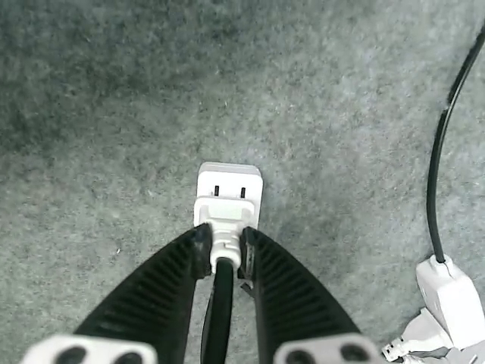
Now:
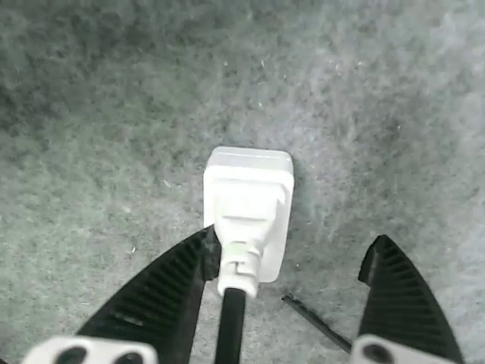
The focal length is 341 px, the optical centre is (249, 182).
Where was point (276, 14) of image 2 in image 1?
[235, 71]
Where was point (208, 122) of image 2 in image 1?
[185, 145]
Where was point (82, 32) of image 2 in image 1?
[93, 78]
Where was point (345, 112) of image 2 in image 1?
[283, 139]
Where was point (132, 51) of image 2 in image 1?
[131, 93]
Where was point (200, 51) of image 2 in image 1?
[182, 94]
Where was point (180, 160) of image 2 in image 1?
[162, 174]
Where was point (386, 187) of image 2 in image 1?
[313, 193]
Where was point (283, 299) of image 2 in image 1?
[241, 287]
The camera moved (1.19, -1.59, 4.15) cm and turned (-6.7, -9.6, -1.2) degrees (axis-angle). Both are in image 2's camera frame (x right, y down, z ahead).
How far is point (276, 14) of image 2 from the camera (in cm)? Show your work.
Match in image 1: (235, 71)
Lens distortion: small
With the camera's turn undone = (235, 71) rotated by (6.7, 9.6, 1.2) degrees = (296, 24)
Disparity in x = 296 − 276 = 20 px
Pixels from centre = 296 − 249 = 47 px
Depth = (focal length × move right − pixels from centre × move ahead) ÷ disparity = (341 × 1.19 − 47 × 4.15) ÷ 20 = (405.79 − 195.05) ÷ 20 = 210.74 ÷ 20 = 10.5 cm
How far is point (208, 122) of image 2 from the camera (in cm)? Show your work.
Match in image 1: (185, 145)
Lens distortion: small
With the camera's turn undone = (185, 145) rotated by (6.7, 9.6, 1.2) degrees = (243, 104)
Disparity in x = 243 − 208 = 35 px
Pixels from centre = 243 − 249 = -6 px
Depth = (focal length × move right − pixels from centre × move ahead) ÷ disparity = (341 × 1.19 − (-6) × 4.15) ÷ 35 = (405.79 − (-24.9)) ÷ 35 = 430.69 ÷ 35 = 12.3 cm
